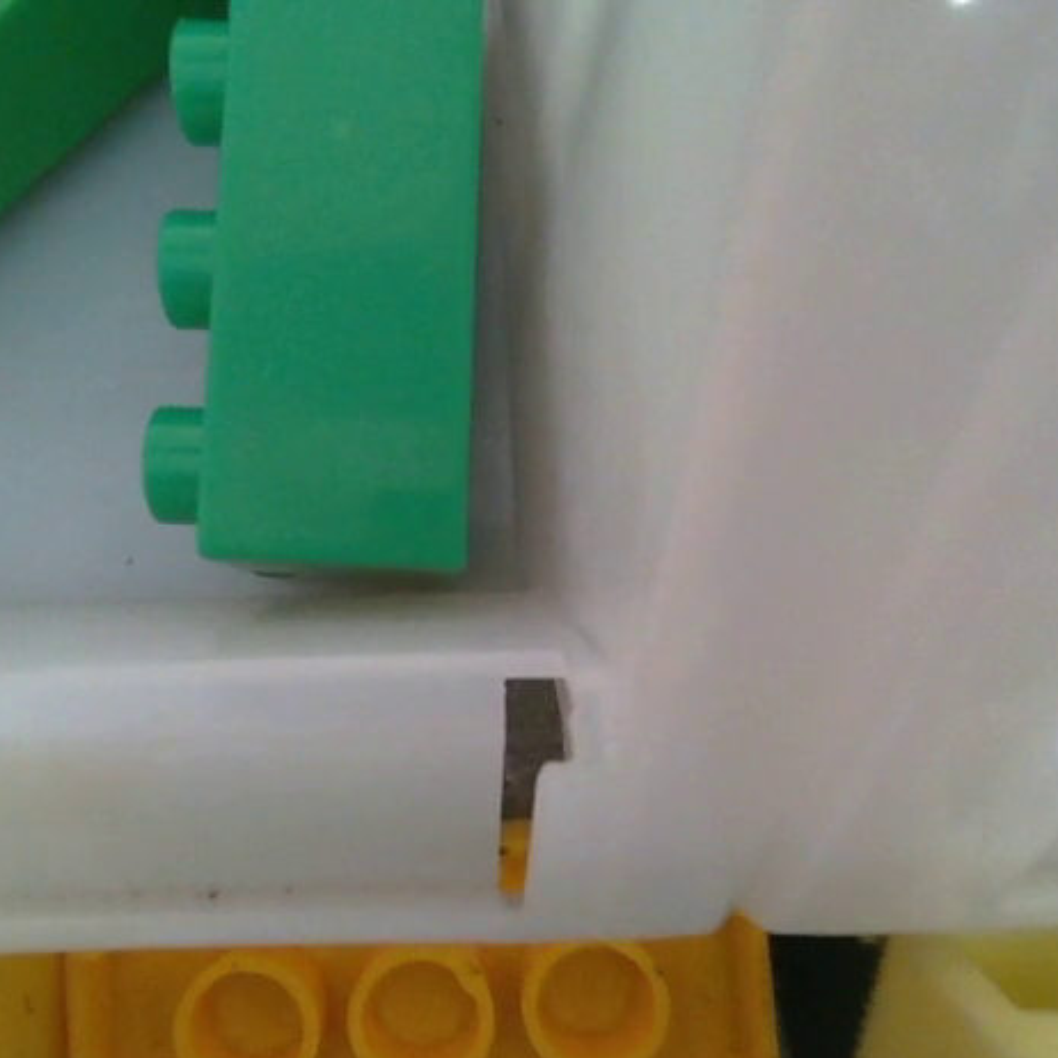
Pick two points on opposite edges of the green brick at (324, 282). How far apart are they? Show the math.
Real size ≈ 2.5 cm
Endpoints: (159, 277), (475, 287)
Size in pixels = √((475 − 159)² + (287 − 277)²) = 316 px
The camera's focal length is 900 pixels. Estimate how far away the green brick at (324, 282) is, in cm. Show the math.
Distance = focal length × real size / size in pixels = 900 × 2.5 / 316 = 7.1 cm
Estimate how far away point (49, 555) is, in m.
0.094
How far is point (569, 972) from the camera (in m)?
0.077
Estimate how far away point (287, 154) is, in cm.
6.7
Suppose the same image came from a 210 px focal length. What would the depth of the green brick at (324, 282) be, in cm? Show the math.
Distance = focal length × real size / size in pixels = 210 × 2.5 / 316 = 1.7 cm
